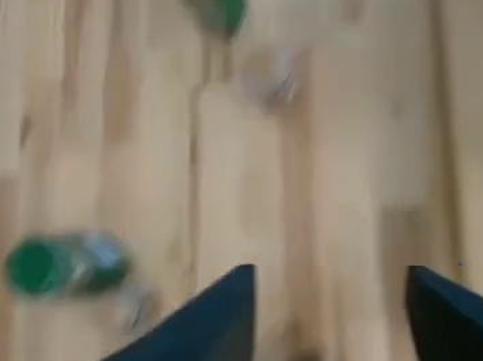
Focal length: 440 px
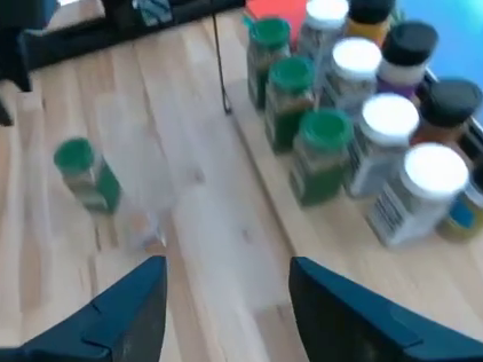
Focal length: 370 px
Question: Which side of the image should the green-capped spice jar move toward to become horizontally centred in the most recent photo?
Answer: Right

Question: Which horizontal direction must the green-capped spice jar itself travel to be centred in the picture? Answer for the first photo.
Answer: Right

